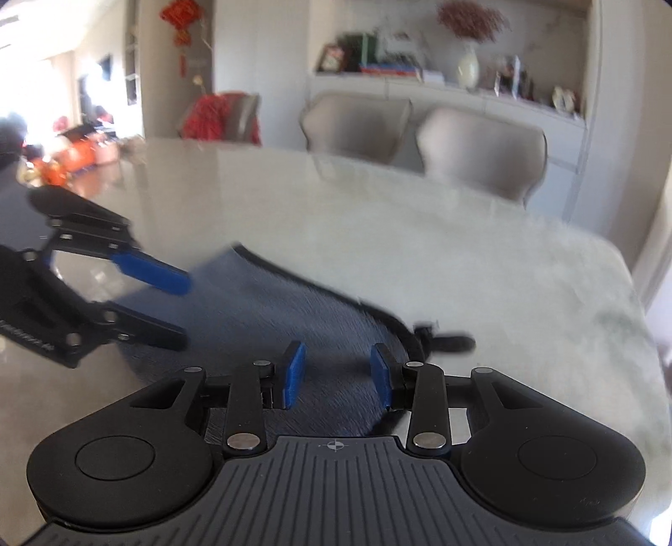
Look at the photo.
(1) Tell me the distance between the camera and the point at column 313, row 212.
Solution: around 0.393 m
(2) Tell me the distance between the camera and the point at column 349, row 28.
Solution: around 1.391 m
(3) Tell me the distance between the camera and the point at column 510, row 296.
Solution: around 0.267 m
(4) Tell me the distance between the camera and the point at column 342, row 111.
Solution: around 1.132 m
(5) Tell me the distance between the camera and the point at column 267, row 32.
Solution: around 1.283 m
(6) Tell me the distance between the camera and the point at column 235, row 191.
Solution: around 0.454 m
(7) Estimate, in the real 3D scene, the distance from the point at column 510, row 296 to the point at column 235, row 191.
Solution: around 0.401 m
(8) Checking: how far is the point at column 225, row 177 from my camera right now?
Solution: around 0.517 m
